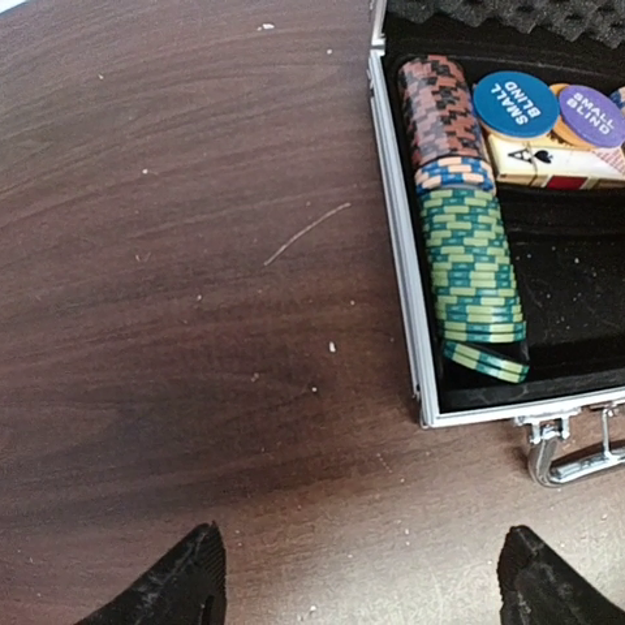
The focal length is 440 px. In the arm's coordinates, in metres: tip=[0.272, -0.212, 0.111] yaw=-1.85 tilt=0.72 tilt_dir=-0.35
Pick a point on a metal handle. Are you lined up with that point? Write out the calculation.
Metal handle: at (552, 474)
Where the gripper would land if it went straight down: (346, 504)
Offset right in the picture ≈ 0.097 m
Offset up in the picture ≈ 0.009 m
Picture right, in the arm's axes = (cos(yaw), sin(yaw)) = (cos(-1.85), sin(-1.85)) = (-0.276, -0.961)
Picture up, in the arm's axes = (-sin(yaw), cos(yaw)) = (0.961, -0.276)
Move = offset right × picture right + offset up × picture up = 0.097 × (-0.276, -0.961) + 0.009 × (0.961, -0.276) = (-0.018, -0.096) m
New position = tip + move = (0.272, -0.212) + (-0.018, -0.096) = (0.254, -0.308) m
Distance to move = √((-0.018)² + (-0.096)²) = 0.098 m
Lined up (within 0.02 m)? 0.098 ≥ 0.02, so no
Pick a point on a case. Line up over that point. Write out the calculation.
Case: at (611, 345)
Where the gripper would land if it went straight down: (346, 504)
Offset right in the picture ≈ 0.140 m
Offset up in the picture ≈ 0.073 m
Picture right, in the arm's axes = (cos(yaw), sin(yaw)) = (cos(-1.85), sin(-1.85)) = (-0.276, -0.961)
Picture up, in the arm's axes = (-sin(yaw), cos(yaw)) = (0.961, -0.276)
Move = offset right × picture right + offset up × picture up = 0.140 × (-0.276, -0.961) + 0.073 × (0.961, -0.276) = (0.032, -0.155) m
New position = tip + move = (0.272, -0.212) + (0.032, -0.155) = (0.304, -0.367) m
Distance to move = √(0.032² + (-0.155)²) = 0.158 m
Already lined up (within 0.02 m)? 0.158 ≥ 0.02, so no
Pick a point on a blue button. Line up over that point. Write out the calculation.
Blue button: at (516, 103)
Where the gripper would land if it went straight down: (346, 504)
Offset right in the picture ≈ 0.087 m
Offset up in the picture ≈ 0.199 m
Picture right, in the arm's axes = (cos(yaw), sin(yaw)) = (cos(-1.85), sin(-1.85)) = (-0.276, -0.961)
Picture up, in the arm's axes = (-sin(yaw), cos(yaw)) = (0.961, -0.276)
Move = offset right × picture right + offset up × picture up = 0.087 × (-0.276, -0.961) + 0.199 × (0.961, -0.276) = (0.167, -0.139) m
New position = tip + move = (0.272, -0.212) + (0.167, -0.139) = (0.439, -0.351) m
Distance to move = √(0.167² + (-0.139)²) = 0.217 m
Already lined up (within 0.02 m)? 0.217 ≥ 0.02, so no
